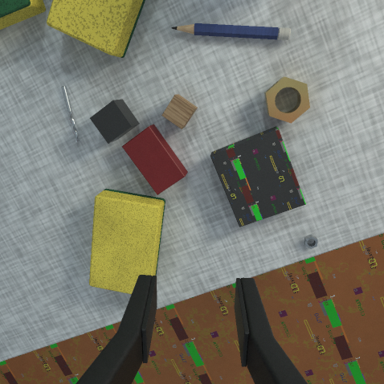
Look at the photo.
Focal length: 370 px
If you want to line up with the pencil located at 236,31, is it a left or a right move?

Going by the photo, right.

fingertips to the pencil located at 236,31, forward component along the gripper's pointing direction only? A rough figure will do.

I'd say 27 cm.

